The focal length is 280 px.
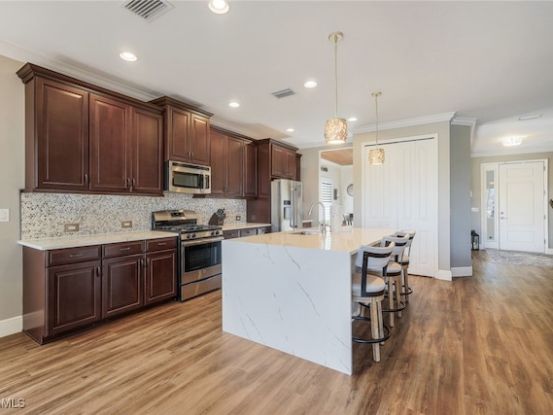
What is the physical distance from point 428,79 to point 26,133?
14.1ft

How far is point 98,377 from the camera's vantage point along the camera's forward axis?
1.98m

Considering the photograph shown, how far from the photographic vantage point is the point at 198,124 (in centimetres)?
411

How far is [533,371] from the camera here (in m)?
2.11

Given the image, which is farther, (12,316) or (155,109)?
(155,109)

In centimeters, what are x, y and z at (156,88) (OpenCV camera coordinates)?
(-151, -149, 353)

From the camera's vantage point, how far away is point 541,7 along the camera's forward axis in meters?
2.17

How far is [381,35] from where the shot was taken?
247cm

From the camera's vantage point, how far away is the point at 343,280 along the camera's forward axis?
81.8 inches

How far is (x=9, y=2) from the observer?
6.61 ft

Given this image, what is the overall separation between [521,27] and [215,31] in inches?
100

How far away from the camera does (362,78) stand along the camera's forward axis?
3275 mm

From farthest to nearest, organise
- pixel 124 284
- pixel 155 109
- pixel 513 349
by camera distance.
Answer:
pixel 155 109 > pixel 124 284 > pixel 513 349

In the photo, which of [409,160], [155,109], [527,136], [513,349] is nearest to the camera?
[513,349]

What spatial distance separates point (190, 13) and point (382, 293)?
8.66ft

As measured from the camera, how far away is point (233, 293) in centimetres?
270

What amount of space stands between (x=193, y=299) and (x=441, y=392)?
277 centimetres

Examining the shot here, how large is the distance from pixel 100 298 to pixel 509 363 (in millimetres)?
3582

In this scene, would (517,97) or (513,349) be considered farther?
(517,97)

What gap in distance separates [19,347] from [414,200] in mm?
5328

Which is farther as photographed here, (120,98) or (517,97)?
(517,97)

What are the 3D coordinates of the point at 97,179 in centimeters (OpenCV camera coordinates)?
(-193, -30, 301)

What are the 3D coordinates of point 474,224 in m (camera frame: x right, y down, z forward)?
(5.33, 0.47, 7.80)
